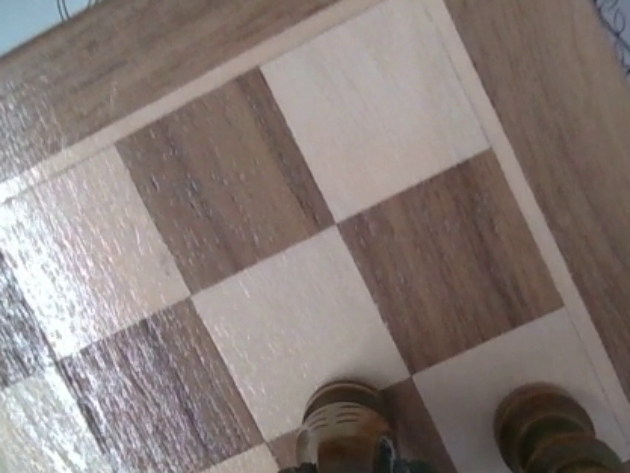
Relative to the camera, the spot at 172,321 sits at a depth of 12.1 cm.
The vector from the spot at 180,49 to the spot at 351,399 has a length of 6.9 cm.
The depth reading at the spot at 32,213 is 12.3 cm.
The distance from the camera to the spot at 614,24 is 13.0 cm.
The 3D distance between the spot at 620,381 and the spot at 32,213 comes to 11.1 cm.
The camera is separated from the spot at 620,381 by 11.1 cm.
